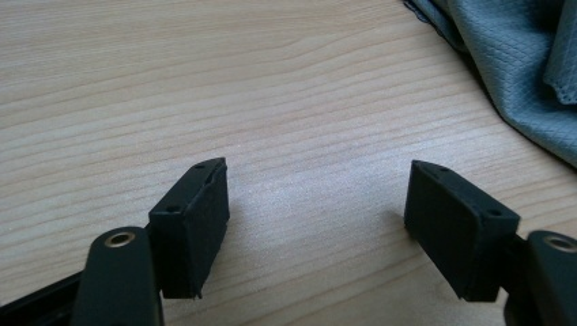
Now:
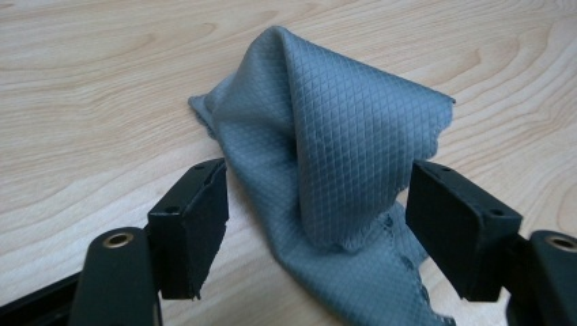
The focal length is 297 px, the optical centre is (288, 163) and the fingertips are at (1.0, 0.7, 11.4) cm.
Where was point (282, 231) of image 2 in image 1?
[513, 92]
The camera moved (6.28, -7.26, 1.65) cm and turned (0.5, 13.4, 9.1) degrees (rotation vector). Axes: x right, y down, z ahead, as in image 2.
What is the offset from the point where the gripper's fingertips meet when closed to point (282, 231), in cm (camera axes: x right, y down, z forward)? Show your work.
Same point in image 1: (513, 92)
Lens distortion: small
Corrected for the turn = (513, 92) rotated by (-0.5, -13.4, -9.1) degrees = (407, 78)
Parallax in y = 78 - 231 = -153 px
Pixels from centre = 78 - 163 = -85 px
Depth = (focal length * move down - pixels from centre * move ahead) / parallax = (297 * (-7.26) - (-85) * 1.65) / (-153) = (-2156.22 - (-140.25)) / (-153) = -2015.97 / (-153) = 13.2 cm
Right of the camera = (x - centre x) * depth / focal length = (282 - 288) * 13.2 / 297 = -0.3 cm
Down from the camera = (y - centre y) * depth / focal length = (231 - 163) * 13.2 / 297 = 3.0 cm
From the fingertips = (right, down, depth) - fingertips = (-0.3, 3.0, 13.2) - (1.0, 0.7, 11.4) = (-1.3, 2.3, 1.8) cm
If I closed now, would that point be between the fingertips? no
